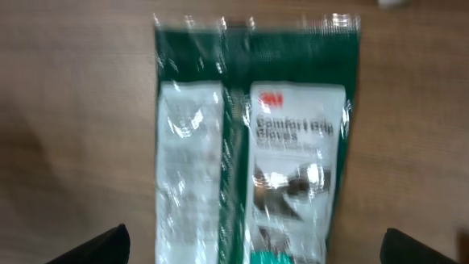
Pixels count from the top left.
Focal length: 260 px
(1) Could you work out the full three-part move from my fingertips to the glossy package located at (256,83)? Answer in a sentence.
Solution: The hand-frame displacement from the fingertips to the glossy package located at (256,83) is 0.0 inches right, 1.4 inches up and 4.2 inches forward.
